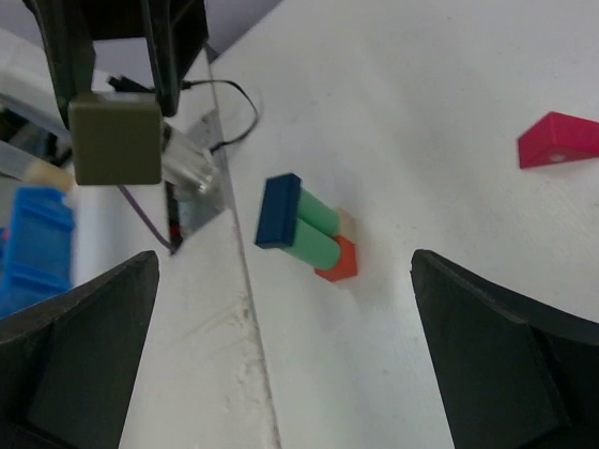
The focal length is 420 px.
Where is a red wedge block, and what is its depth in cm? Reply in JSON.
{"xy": [561, 139], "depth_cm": 29.8}
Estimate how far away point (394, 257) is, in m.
0.367
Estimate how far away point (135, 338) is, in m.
0.124
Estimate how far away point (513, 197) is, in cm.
32.7
